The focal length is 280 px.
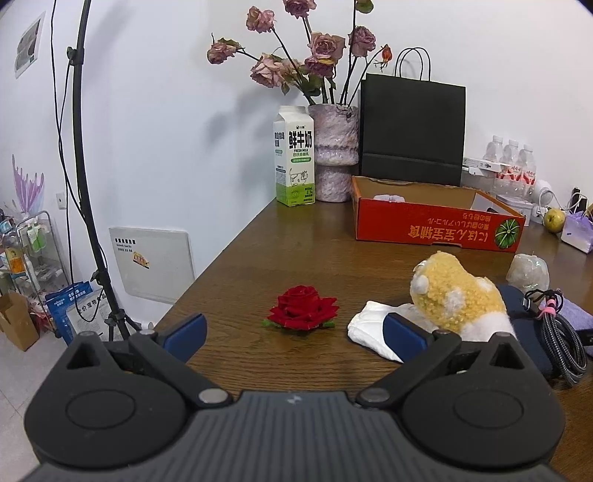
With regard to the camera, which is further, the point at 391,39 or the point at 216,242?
the point at 216,242

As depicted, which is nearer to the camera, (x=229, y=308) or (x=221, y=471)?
(x=221, y=471)

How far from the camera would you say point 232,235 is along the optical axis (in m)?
0.903

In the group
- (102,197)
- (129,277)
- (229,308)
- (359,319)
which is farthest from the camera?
(129,277)

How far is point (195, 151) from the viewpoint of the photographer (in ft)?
2.648

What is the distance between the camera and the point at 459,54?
1.768ft

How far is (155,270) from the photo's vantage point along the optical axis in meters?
1.018

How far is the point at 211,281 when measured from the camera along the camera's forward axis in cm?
33.5

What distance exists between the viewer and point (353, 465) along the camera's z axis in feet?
0.125

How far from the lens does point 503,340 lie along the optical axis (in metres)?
0.077

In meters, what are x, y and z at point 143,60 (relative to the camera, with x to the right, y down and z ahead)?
(-0.531, -0.652, 0.696)

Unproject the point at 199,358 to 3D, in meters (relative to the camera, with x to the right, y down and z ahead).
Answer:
(-0.083, 0.096, 0.215)

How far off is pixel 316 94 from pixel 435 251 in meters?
0.436

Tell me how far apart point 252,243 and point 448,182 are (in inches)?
19.36

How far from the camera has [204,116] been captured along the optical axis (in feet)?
2.481

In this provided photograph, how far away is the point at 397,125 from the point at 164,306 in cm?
111.5

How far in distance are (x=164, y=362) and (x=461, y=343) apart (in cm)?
10.3

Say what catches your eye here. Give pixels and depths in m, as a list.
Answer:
- black bag (413, 130): 0.570 m
- wooden table (297, 245): 0.439 m
- milk carton (295, 159): 0.603 m
- crumpled white tissue (365, 326): 0.238 m
- yellow-and-white plush toy (456, 297): 0.191 m
- red cardboard tray (434, 219): 0.411 m
